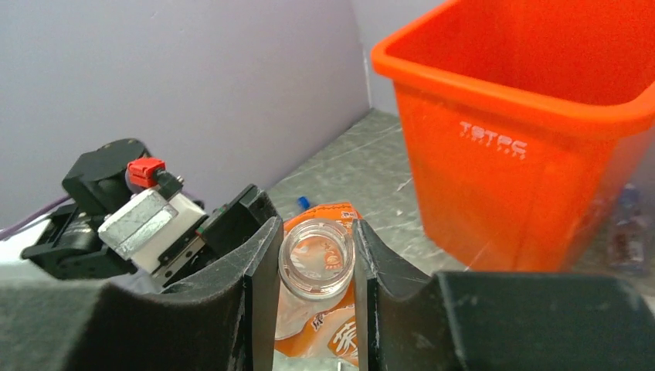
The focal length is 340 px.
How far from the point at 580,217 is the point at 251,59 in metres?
0.661

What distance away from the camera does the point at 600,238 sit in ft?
1.821

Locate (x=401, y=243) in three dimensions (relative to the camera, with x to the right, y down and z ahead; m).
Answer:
(0.134, 0.116, 0.662)

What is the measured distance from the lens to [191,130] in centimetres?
70.9

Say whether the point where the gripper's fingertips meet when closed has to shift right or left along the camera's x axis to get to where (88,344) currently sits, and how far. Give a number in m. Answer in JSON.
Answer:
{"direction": "left", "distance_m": 0.020}

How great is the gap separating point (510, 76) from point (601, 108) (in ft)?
1.176

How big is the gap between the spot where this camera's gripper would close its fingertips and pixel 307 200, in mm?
667

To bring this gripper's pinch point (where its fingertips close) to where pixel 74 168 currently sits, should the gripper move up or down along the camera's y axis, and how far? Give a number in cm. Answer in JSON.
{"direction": "up", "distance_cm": 3.2}

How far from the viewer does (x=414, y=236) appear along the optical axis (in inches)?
26.22

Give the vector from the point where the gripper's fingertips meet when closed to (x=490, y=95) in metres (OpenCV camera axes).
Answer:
(0.149, -0.100, 0.156)

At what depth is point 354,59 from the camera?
3.062 feet

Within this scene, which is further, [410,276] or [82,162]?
[82,162]

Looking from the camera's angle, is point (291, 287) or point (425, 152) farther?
point (425, 152)

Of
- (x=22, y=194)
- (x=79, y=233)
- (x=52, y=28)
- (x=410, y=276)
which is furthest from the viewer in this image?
(x=22, y=194)

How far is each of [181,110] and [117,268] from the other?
441mm

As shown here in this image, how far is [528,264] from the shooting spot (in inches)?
17.88

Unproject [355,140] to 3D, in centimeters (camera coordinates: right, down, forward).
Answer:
(6.2, -12.2, 93.9)

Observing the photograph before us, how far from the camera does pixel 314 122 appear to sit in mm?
926

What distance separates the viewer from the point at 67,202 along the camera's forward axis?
0.354 metres

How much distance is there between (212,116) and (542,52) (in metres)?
0.628

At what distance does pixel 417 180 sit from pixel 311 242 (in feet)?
1.438

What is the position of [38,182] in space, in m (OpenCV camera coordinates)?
(-0.507, -0.003, 0.569)

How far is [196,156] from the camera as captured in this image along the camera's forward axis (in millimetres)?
739

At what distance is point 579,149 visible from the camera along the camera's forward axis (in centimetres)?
29.0

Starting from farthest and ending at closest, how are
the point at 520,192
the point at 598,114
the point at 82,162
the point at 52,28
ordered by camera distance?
the point at 52,28 → the point at 520,192 → the point at 82,162 → the point at 598,114

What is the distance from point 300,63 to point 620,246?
0.727 metres

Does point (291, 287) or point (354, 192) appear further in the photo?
point (354, 192)
